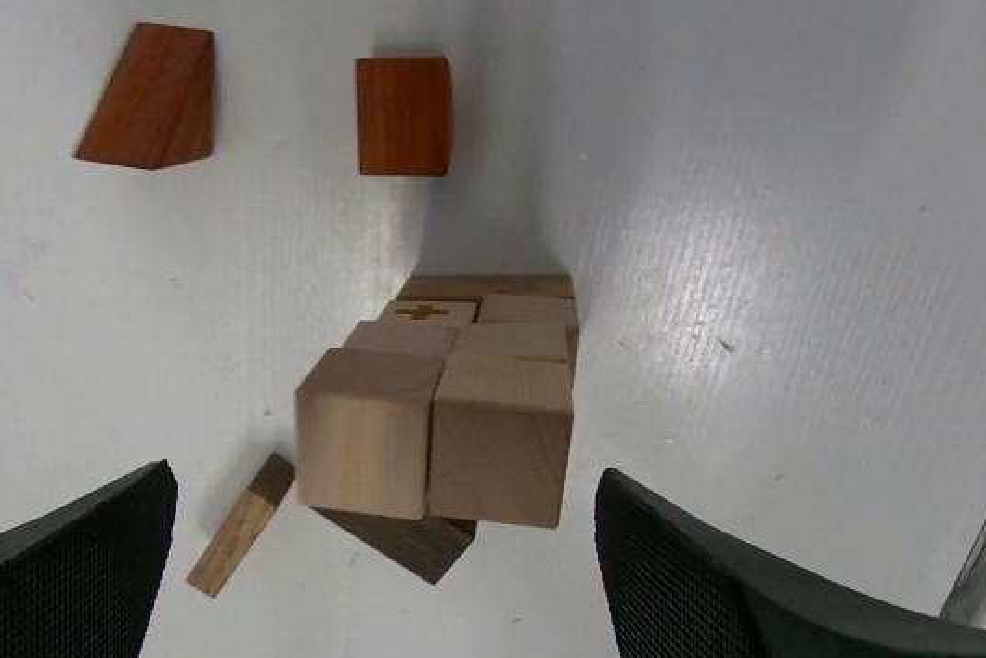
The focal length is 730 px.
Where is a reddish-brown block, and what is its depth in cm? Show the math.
Position in the image: (403, 116)
Opposite edges: (404, 56), (404, 175)
Size in the image = 175 - 56 = 119 px
Real size ≈ 3.6 cm
Distance from the camera = focal length * real size / size in the image = 730 * 3.6 / 119 = 22.1 cm
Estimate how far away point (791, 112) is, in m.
0.228
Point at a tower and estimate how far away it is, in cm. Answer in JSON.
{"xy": [437, 426], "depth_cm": 16.0}
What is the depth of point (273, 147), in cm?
26.0
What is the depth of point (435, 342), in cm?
19.4
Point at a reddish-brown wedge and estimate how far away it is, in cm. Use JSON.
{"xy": [149, 97], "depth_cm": 23.9}
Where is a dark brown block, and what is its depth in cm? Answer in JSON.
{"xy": [409, 543], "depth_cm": 28.3}
